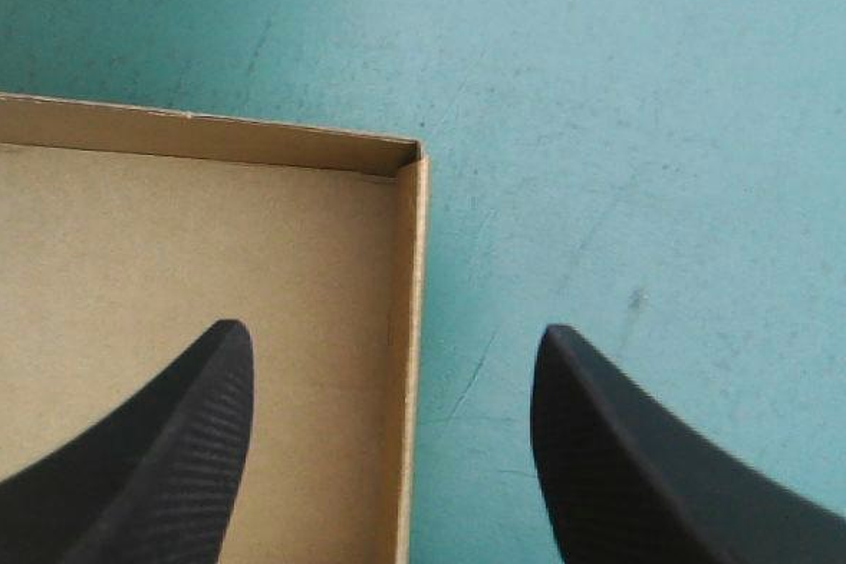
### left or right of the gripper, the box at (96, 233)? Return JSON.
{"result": "left"}

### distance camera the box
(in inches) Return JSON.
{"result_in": 12.1}

